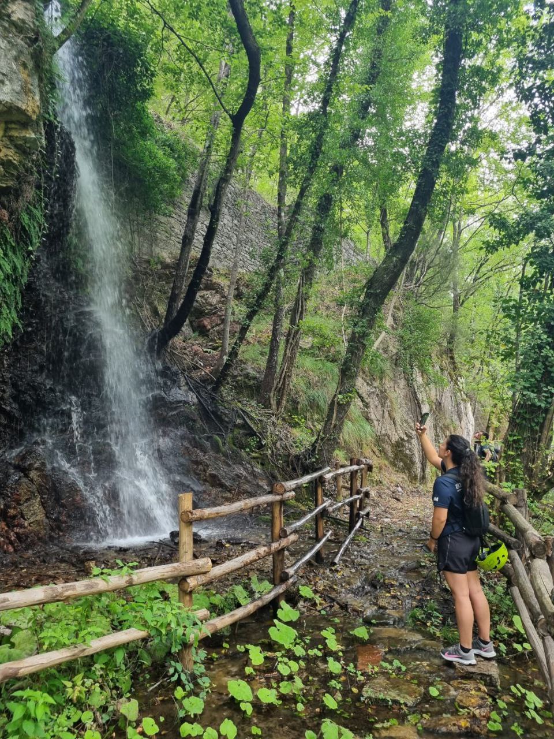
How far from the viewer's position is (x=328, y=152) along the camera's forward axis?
9273 millimetres

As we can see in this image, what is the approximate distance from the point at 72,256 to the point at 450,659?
968cm

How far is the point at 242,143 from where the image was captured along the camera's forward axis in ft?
36.0

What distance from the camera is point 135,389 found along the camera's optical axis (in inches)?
381

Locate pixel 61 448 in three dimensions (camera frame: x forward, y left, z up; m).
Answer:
(7.54, 3.54, -1.29)

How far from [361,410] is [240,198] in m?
8.53

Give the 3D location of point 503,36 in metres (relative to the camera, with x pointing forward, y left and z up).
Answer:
(8.19, -4.04, 5.94)

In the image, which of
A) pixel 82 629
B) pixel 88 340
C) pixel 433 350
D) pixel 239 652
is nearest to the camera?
pixel 82 629

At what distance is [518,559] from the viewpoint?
393 cm

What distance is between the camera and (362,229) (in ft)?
45.6

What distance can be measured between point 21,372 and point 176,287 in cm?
369

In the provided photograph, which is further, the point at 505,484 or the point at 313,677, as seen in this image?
the point at 505,484

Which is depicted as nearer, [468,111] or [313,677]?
[313,677]

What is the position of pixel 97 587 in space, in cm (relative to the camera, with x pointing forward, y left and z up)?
(276, 108, -131)

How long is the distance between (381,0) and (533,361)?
955cm

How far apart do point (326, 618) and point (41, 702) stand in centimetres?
288

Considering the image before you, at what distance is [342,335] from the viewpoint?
38.0 feet

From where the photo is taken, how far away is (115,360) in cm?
966

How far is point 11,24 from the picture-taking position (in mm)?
6414

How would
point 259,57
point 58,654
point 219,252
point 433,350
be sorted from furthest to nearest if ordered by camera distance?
point 433,350
point 219,252
point 259,57
point 58,654

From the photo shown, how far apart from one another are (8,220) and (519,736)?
8020mm

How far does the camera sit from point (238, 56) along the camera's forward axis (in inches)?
348

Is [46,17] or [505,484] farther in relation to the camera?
[46,17]
